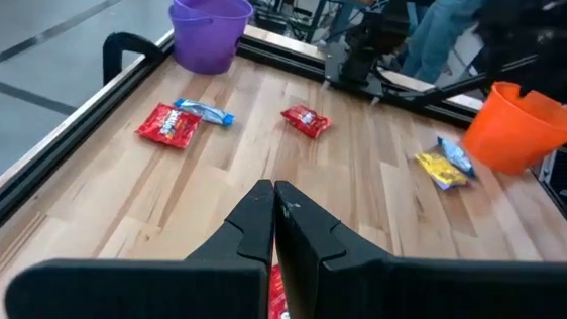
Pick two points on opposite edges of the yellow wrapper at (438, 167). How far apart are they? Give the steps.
True size ≈ 7.4 cm
Edge pixels: (422, 152), (457, 184)
Size in pixels = √((457 - 422)² + (184 - 152)²) = 47 px
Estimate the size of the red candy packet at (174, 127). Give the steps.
True size ≈ 7.0 cm
Edge pixels: (147, 118), (193, 134)
Size in pixels = √((193 - 147)² + (134 - 118)²) = 49 px
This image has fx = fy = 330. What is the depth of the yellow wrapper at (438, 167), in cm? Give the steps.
Distance = focal length × true size / size in pixels = 330 × 7.4 / 47 = 52.0 cm
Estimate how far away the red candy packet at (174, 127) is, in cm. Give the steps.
Distance = focal length × true size / size in pixels = 330 × 7.0 / 49 = 47.1 cm
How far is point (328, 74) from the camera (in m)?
0.677
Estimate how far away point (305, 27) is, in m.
2.887
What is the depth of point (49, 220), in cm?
32.3
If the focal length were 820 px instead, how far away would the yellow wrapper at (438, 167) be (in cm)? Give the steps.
Distance = focal length × true size / size in pixels = 820 × 7.4 / 47 = 129.1 cm
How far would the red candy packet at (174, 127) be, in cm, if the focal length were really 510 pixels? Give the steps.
Distance = focal length × true size / size in pixels = 510 × 7.0 / 49 = 72.9 cm
